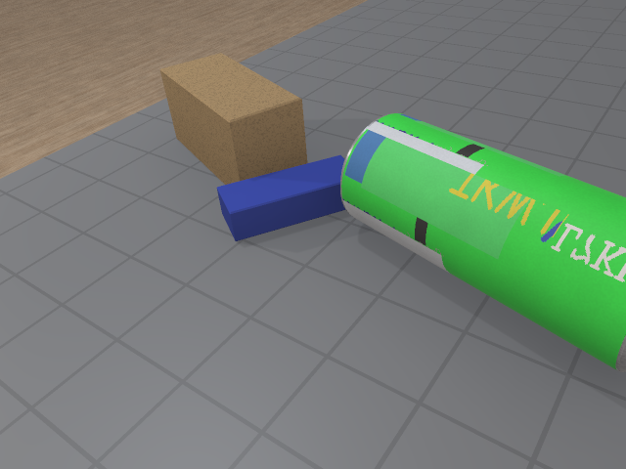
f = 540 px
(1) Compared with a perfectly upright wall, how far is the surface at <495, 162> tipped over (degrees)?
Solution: 88°
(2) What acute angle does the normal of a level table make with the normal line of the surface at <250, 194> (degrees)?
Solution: 0°
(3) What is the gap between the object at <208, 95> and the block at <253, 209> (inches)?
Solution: 0.2 in
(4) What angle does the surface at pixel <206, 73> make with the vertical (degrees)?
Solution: 90°
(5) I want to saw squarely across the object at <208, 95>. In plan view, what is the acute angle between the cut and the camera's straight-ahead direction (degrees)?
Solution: 57°
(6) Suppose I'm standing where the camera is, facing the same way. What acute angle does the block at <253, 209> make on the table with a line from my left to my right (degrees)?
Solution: 22°
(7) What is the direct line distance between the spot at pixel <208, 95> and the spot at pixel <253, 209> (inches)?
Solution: 3.0 in
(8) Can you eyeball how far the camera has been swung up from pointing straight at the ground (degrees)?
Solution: 53°
